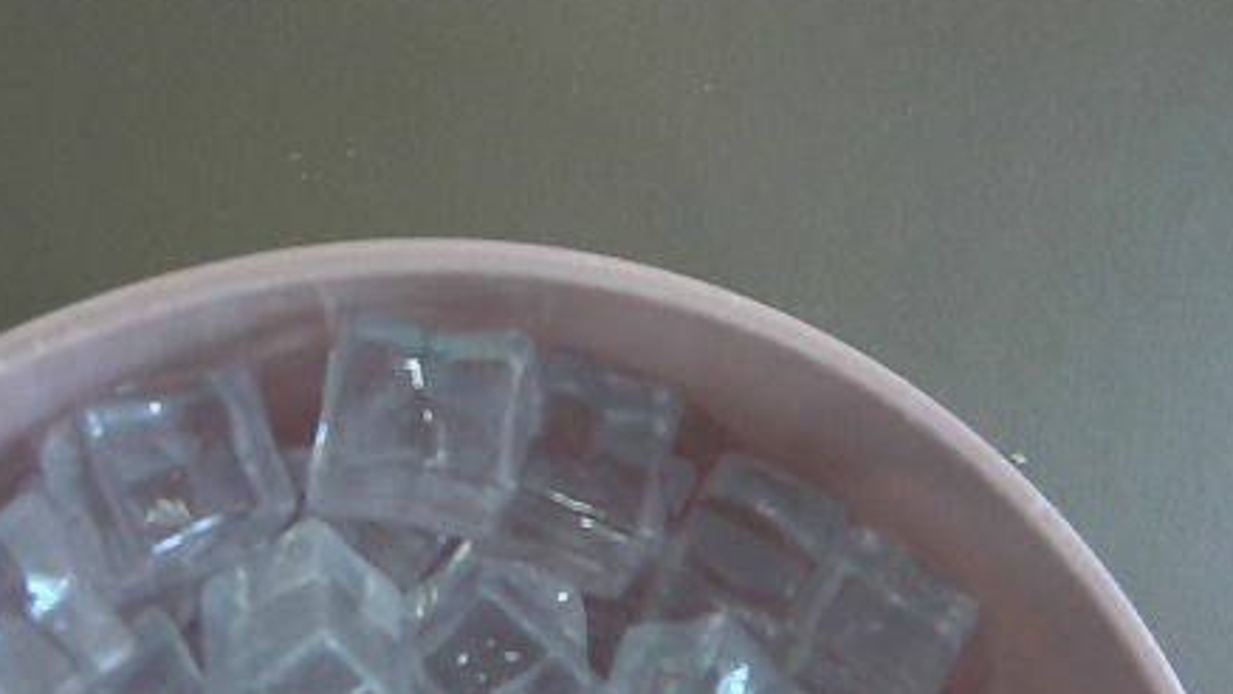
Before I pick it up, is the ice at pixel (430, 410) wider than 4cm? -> No
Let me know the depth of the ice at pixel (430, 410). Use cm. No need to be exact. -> 16cm
